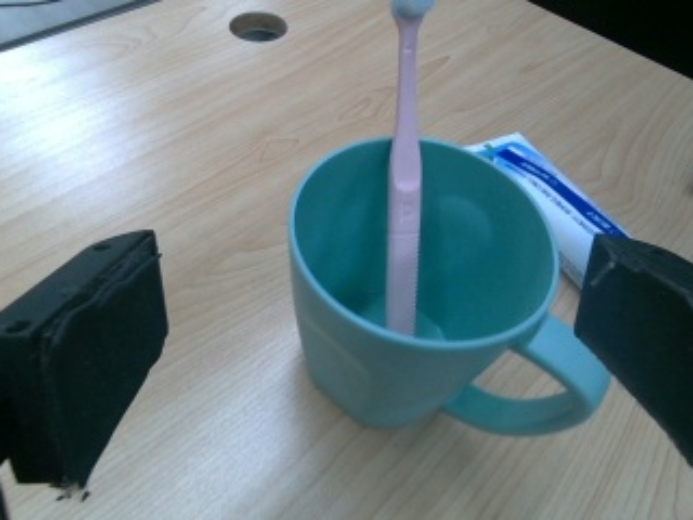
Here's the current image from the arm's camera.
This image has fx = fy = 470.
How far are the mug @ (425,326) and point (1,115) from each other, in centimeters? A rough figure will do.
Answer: 30cm
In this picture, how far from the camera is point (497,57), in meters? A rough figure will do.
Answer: 0.40m
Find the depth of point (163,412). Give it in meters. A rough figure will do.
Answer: 0.21m
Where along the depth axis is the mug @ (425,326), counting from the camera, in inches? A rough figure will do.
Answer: 9in
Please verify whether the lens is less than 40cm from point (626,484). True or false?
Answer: true
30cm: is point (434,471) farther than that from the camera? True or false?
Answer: false
